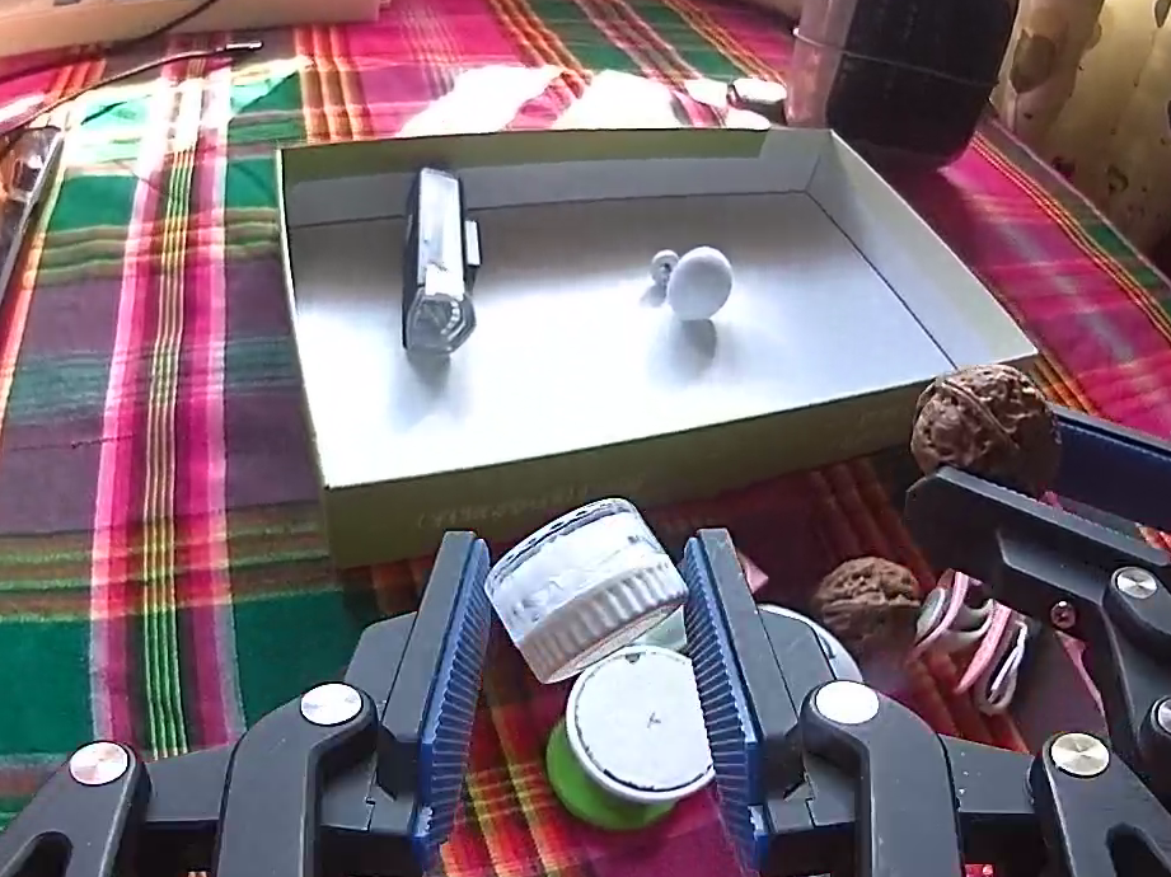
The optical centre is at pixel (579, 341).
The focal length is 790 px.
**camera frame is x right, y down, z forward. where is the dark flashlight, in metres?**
(-0.044, -0.027, 0.231)

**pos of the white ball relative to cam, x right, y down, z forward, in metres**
(0.039, -0.025, 0.264)

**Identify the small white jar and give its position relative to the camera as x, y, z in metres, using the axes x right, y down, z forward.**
(0.000, 0.031, 0.104)

